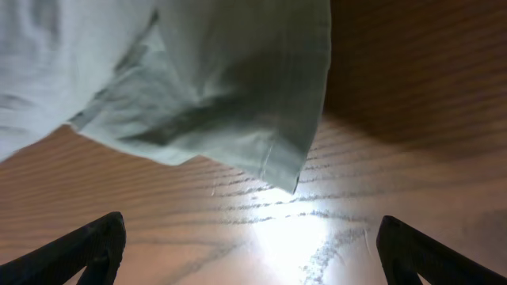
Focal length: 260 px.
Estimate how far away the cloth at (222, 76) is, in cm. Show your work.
Real size ≈ 11.9 cm
Endpoints: (127, 56), (323, 98)
Size in the image = √((323 − 127)² + (98 − 56)²) = 200 px
Depth = focal length × real size ÷ size in the image = 260 × 11.9 ÷ 200 = 15.5 cm
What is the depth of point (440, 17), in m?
0.119
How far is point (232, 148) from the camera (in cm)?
15.2
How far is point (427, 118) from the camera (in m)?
0.129
